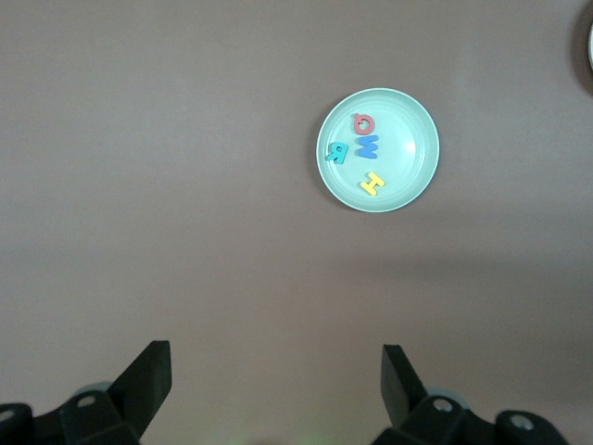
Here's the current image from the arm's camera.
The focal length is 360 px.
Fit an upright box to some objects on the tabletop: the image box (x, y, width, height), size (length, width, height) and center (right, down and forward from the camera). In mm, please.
turquoise plate: [317, 88, 122, 124]; [196, 194, 21]; [134, -118, 601] mm

